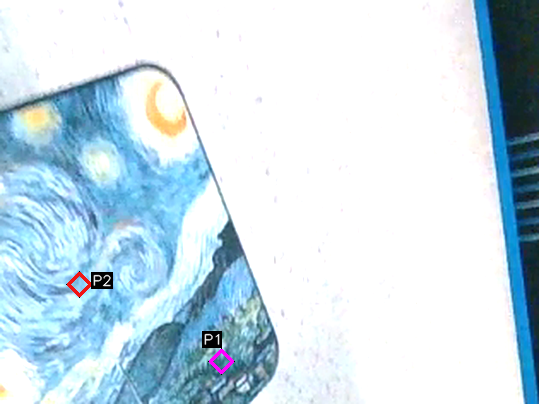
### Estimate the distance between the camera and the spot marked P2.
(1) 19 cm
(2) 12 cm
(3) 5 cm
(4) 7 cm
1

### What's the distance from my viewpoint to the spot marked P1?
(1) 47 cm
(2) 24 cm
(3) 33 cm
2

